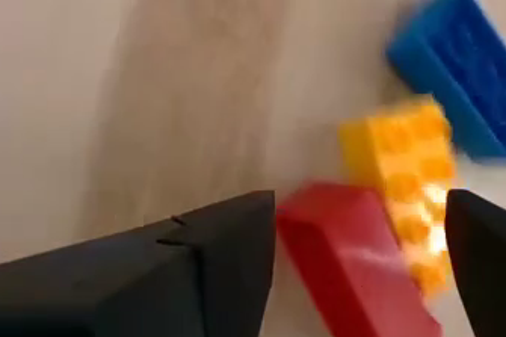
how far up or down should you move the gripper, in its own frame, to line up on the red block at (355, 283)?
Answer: Down by 3.0 centimetres
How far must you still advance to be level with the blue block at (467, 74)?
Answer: Approximately 7.5 centimetres
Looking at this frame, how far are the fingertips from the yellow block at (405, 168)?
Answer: Approximately 5.0 centimetres
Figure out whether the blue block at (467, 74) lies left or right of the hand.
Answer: Right
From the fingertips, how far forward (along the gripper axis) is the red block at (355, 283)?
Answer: Approximately 1.5 centimetres
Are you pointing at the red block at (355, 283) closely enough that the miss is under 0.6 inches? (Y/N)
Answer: N
